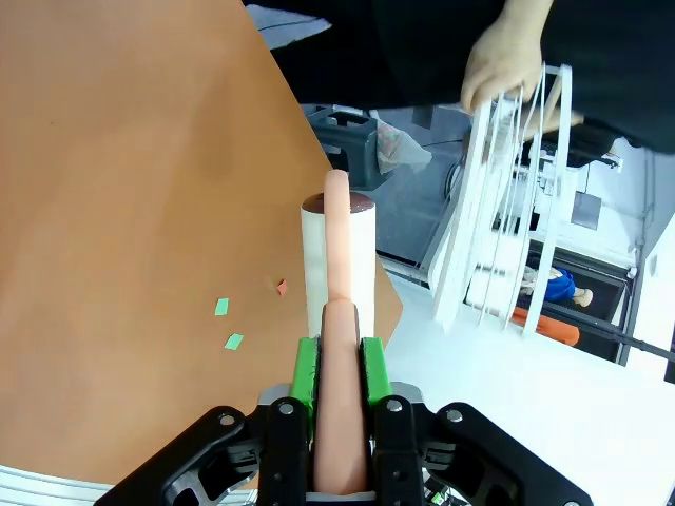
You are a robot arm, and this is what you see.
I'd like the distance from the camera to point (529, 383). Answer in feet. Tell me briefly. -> Close to 5.0 ft.
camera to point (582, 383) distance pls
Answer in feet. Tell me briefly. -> Estimated at 4.7 ft.
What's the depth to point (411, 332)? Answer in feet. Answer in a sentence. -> The depth is 6.0 ft.
